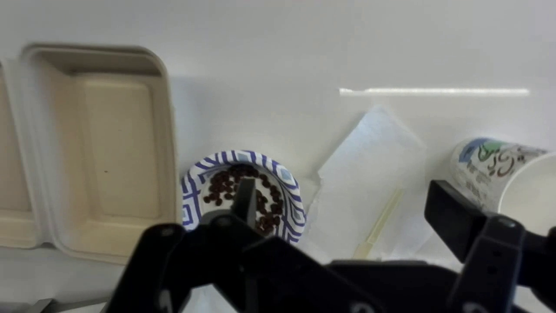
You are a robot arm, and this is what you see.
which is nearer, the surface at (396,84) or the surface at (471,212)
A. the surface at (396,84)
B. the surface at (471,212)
B

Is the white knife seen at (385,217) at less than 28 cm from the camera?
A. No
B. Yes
A

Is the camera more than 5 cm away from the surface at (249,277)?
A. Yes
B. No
A

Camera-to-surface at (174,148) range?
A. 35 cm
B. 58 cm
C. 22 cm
A

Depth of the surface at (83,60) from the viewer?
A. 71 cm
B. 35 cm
B

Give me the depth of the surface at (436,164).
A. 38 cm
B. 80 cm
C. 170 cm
A

